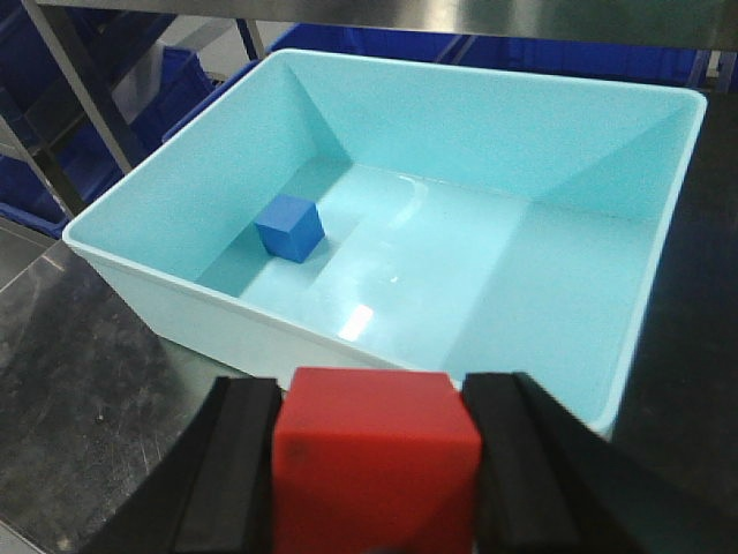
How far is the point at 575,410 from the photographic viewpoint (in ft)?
1.031

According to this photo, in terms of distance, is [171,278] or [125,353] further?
[125,353]

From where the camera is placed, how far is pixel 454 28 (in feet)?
1.699

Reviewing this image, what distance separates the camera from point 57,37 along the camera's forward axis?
32.11 inches

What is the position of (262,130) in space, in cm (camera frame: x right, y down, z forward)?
(-8.6, -10.3, 46.2)

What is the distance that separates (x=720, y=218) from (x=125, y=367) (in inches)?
16.48

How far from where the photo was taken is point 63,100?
3.392 feet

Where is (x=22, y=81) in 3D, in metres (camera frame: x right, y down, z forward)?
(-0.592, -0.303, 0.986)

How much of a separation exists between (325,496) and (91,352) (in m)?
0.370

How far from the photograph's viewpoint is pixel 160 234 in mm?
401

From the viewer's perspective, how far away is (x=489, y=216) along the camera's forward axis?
43.1 cm

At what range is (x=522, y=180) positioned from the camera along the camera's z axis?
0.430 meters

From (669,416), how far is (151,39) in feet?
3.836

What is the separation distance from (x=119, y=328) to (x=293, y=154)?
20.0cm

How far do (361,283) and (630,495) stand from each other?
33.7cm

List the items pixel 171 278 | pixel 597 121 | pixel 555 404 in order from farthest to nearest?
pixel 597 121 > pixel 171 278 > pixel 555 404

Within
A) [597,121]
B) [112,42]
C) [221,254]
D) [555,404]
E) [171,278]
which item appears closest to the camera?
[555,404]

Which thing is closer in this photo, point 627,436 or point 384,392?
point 384,392

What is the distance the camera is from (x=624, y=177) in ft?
1.269

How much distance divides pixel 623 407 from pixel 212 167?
0.317m

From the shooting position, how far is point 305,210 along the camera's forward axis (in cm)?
41.8

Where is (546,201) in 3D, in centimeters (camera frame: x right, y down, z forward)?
(13.4, -4.3, 43.2)

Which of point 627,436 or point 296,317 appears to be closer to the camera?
point 627,436
